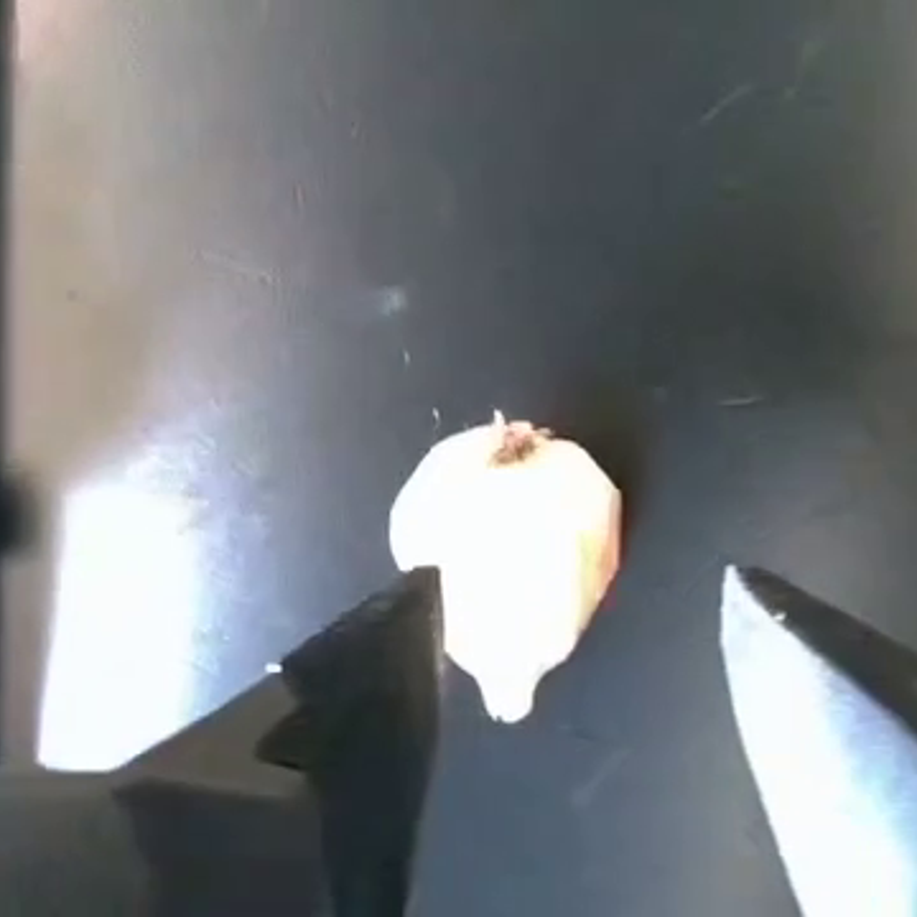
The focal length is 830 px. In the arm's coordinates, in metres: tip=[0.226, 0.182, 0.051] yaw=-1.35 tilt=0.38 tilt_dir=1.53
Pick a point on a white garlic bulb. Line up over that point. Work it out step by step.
White garlic bulb: pixel (508, 554)
Going straight down, the gripper lands at: (680, 490)
Offset right in the image ≈ -0.022 m
Offset up in the image ≈ -0.004 m
Image right, in the arm's axes = (cos(yaw), sin(yaw)) = (cos(-1.35), sin(-1.35)) = (0.219, -0.976)
Image up, in the arm's axes = (-sin(yaw), cos(yaw)) = (0.976, 0.219)
Move = offset right * image right + offset up * image up = -0.022 * (0.219, -0.976) + (-0.004) * (0.976, 0.219) = (-0.009, 0.021) m
Goal = tip + move = (0.226, 0.182) + (-0.009, 0.021) = (0.217, 0.203) m
Distance to move = sqrt((-0.009)^2 + 0.021^2) = 0.023 m
Already lined up (within 0.02 m)? 0.023 >= 0.02, so no
